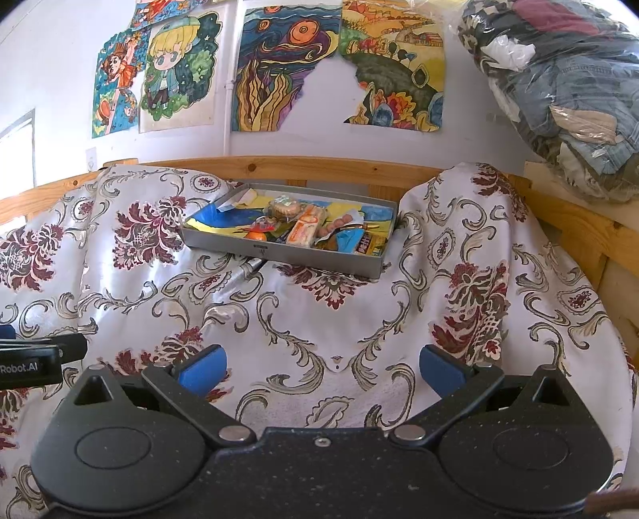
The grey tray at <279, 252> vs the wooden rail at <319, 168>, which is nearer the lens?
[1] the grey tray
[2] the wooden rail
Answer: 1
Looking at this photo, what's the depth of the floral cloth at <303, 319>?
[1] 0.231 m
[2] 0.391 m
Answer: 2
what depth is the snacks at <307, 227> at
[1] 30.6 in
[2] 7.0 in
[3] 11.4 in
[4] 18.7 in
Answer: 4
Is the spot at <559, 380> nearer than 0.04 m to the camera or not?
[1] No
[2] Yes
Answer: 1
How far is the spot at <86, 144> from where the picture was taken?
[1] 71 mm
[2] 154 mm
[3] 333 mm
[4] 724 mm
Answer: 4
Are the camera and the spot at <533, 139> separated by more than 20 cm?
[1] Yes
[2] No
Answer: 1
